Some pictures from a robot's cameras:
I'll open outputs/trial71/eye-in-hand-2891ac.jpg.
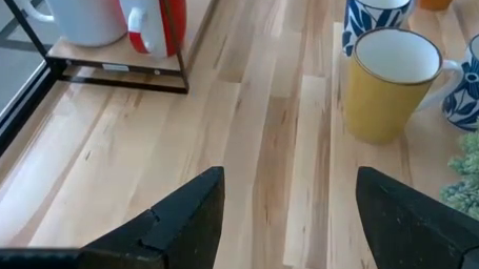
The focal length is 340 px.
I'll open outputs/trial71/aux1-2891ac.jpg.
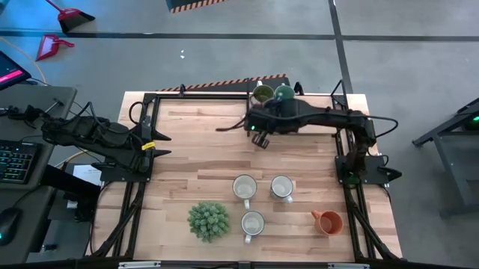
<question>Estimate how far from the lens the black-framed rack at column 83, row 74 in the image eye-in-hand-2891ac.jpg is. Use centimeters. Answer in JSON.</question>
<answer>{"estimate_cm": 52.8}</answer>
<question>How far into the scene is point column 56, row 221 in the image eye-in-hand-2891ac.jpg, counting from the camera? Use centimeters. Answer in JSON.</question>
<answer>{"estimate_cm": 38.8}</answer>
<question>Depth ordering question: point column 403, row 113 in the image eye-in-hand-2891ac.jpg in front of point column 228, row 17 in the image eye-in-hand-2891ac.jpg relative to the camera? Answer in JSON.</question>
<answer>{"estimate": true}</answer>
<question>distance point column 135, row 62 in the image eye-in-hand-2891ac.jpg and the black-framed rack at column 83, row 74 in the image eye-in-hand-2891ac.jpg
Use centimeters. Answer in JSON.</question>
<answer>{"estimate_cm": 10.8}</answer>
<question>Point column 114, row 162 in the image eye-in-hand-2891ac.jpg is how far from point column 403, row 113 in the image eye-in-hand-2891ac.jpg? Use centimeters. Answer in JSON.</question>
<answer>{"estimate_cm": 34.8}</answer>
